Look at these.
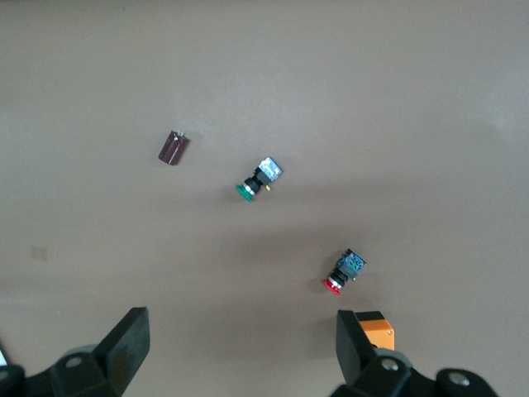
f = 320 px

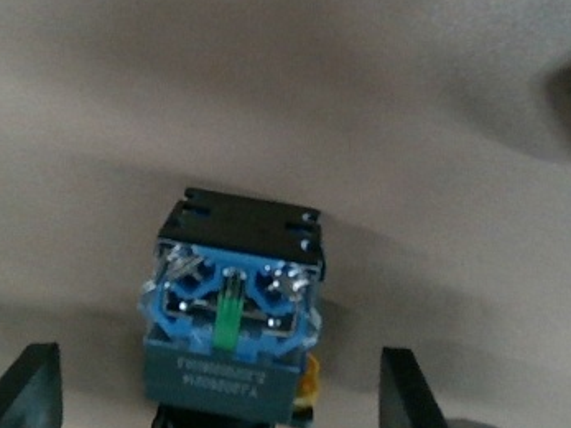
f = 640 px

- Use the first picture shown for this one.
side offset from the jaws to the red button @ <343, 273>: Right: 148 mm
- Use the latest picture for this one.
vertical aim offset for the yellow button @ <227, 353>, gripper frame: Up: 20 mm
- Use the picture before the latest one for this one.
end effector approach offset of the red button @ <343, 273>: 381 mm
